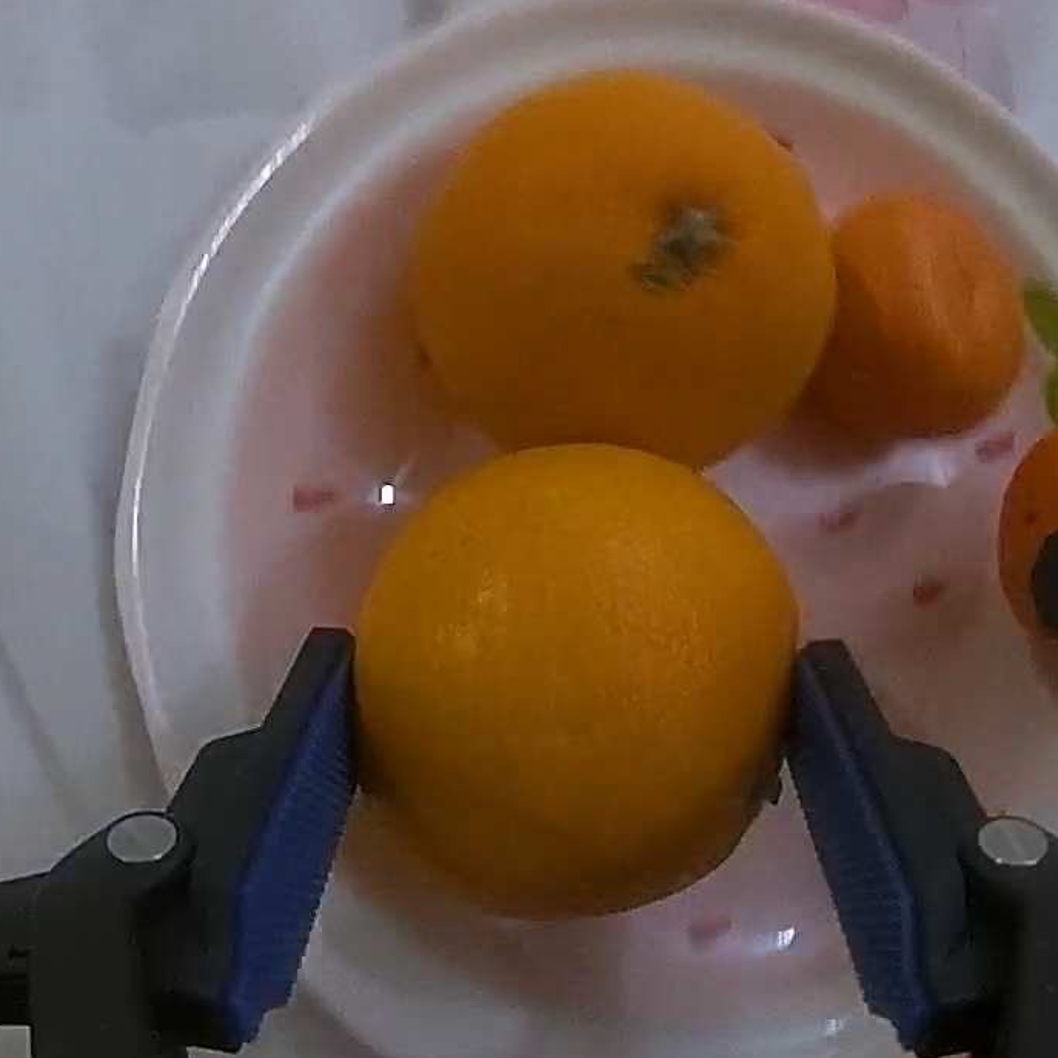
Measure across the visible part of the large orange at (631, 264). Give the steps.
True size ≈ 6.0 cm
Edges: (416, 243), (832, 284)
Size in pixels = √((832 − 416)² + (284 − 243)²) = 418 px
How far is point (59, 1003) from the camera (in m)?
0.053
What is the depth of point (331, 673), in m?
0.105
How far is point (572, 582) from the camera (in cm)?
9.9
